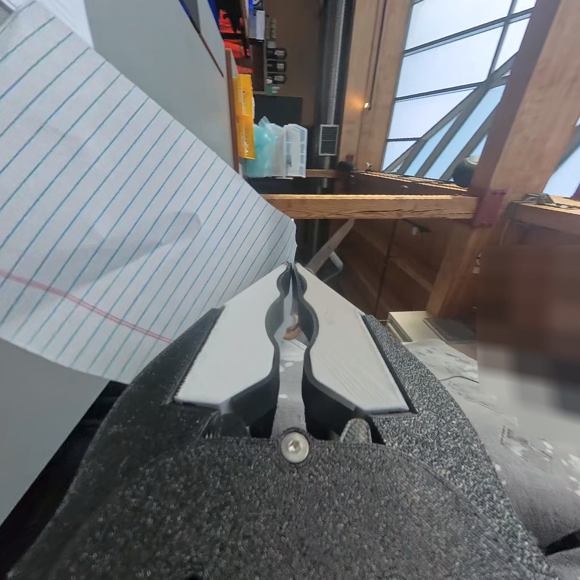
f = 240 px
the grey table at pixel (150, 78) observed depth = 15.4 in
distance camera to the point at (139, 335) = 6.5 in
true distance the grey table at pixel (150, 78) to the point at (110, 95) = 13.7 in
